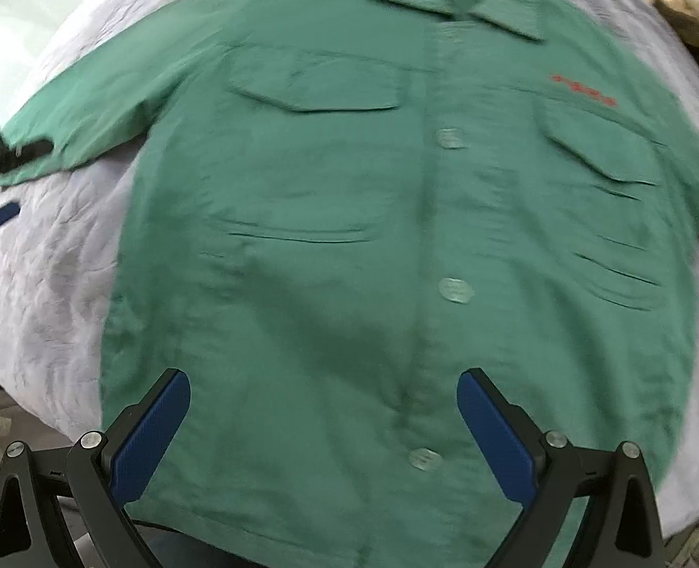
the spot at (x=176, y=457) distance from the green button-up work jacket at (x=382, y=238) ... 210 mm
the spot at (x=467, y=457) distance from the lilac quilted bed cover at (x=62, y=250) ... 397 mm
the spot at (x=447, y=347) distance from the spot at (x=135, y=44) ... 449 mm
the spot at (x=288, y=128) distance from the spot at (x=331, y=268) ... 106 mm
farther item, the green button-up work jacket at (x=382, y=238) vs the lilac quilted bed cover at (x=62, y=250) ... the lilac quilted bed cover
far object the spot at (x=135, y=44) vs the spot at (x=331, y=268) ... the spot at (x=135, y=44)
